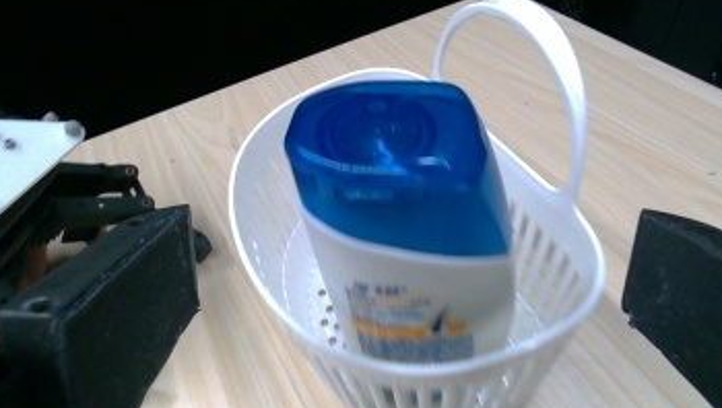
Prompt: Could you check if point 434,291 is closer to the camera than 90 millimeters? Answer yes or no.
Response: No

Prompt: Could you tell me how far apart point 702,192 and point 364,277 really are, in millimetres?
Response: 274 millimeters

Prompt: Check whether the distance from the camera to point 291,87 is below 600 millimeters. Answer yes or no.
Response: Yes

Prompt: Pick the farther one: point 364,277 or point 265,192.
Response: Point 265,192

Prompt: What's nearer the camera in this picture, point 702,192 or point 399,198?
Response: Point 399,198

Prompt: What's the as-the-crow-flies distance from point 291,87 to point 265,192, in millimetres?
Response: 223 millimeters

